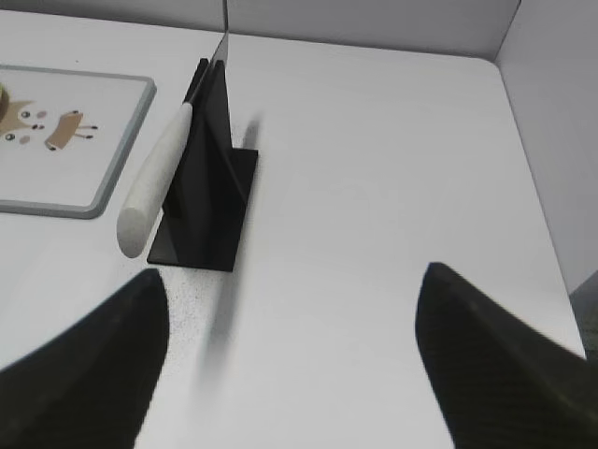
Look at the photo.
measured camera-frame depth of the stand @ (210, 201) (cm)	41.5
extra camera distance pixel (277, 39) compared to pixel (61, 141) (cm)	15.4
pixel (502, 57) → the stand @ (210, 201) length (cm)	45.9
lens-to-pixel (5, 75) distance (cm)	56.2
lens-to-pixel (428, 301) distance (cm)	11.3
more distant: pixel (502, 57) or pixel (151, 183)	pixel (502, 57)
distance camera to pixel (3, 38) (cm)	61.8
